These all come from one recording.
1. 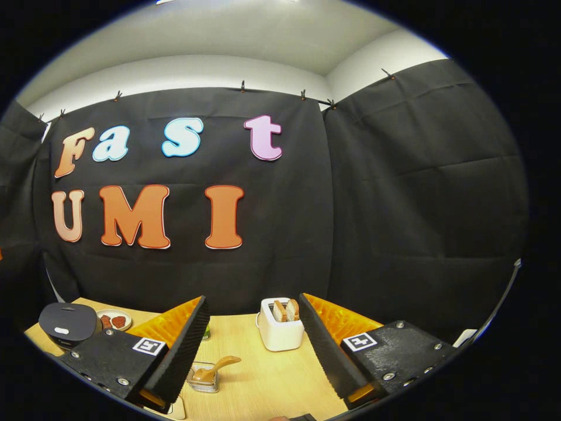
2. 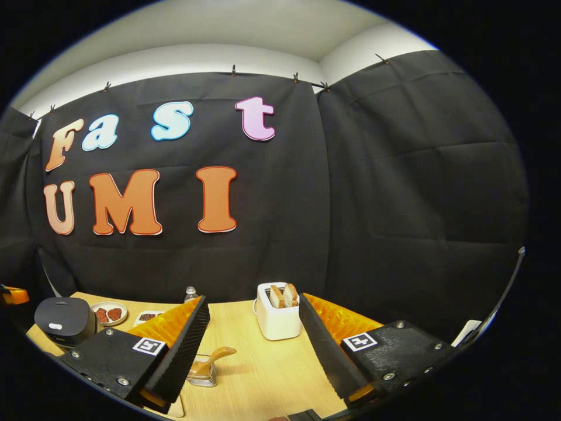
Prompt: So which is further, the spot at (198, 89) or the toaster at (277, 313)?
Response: The spot at (198, 89).

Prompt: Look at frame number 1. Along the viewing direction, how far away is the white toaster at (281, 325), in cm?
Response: 44.4 cm.

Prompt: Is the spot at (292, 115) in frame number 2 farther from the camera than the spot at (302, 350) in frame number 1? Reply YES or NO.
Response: YES.

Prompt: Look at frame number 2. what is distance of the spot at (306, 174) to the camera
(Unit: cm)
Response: 85.8 cm.

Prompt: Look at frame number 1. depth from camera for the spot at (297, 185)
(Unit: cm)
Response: 87.8 cm.

